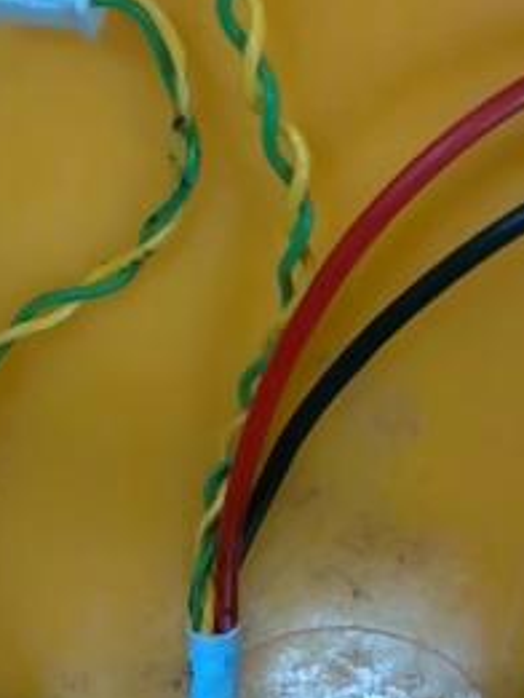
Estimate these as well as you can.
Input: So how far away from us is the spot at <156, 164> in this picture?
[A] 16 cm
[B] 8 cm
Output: [B] 8 cm
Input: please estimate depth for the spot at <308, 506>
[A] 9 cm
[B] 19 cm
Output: [A] 9 cm
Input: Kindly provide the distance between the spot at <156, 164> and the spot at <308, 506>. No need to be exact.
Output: 3 cm
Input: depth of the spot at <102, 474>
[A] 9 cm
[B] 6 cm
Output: [A] 9 cm
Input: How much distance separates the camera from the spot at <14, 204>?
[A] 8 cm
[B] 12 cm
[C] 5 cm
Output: [A] 8 cm
